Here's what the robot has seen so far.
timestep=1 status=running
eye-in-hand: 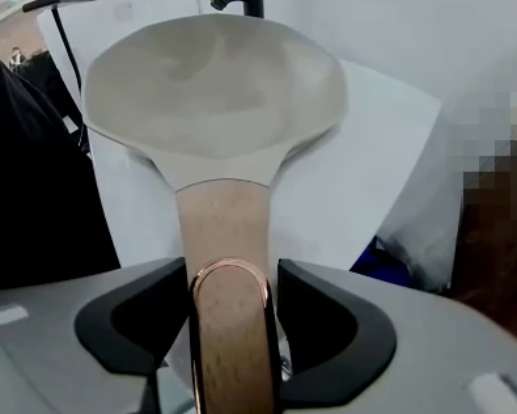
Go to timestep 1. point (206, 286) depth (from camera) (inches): 3.1
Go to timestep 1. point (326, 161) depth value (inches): 6.4
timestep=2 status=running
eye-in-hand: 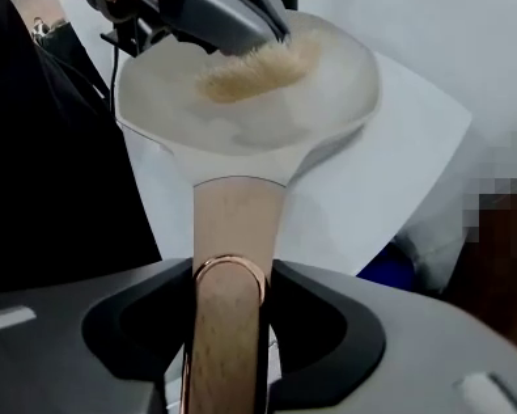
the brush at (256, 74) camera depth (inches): 3.6
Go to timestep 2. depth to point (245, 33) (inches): 3.1
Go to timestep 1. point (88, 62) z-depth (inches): 14.1
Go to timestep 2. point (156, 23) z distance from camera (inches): 3.9
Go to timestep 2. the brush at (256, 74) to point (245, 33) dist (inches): 0.9
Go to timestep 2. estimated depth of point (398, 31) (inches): 8.2
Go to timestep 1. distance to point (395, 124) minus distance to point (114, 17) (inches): -5.1
